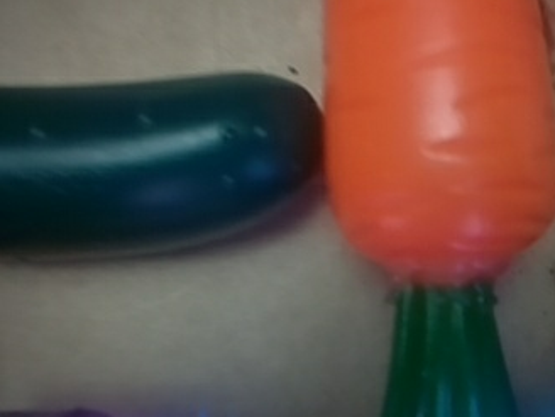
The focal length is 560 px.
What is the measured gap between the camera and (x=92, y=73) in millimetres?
92

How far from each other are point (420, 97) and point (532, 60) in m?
0.015

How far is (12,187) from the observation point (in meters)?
0.068

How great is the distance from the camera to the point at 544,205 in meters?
0.061

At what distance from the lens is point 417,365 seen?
6.5 centimetres

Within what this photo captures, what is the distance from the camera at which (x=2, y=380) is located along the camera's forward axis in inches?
3.50

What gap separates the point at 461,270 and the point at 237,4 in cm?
5.5

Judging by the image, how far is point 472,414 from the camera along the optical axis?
0.203 feet

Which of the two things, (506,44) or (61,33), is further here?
(61,33)

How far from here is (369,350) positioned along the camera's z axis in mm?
83

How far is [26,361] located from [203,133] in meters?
0.050

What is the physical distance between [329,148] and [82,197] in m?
0.030

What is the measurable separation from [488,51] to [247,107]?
28 millimetres

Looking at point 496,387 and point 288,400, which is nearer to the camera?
point 496,387

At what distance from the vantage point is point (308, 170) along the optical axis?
73mm

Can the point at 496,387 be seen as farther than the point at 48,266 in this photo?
No

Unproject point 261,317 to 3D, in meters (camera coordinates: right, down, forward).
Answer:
(-0.003, 0.017, 0.086)

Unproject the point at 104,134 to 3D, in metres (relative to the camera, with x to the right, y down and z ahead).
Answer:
(-0.020, -0.009, 0.068)

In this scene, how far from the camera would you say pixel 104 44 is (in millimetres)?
92

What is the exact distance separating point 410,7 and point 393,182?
20 millimetres

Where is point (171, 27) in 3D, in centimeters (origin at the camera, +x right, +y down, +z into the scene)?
(-1.7, -2.9, 9.1)
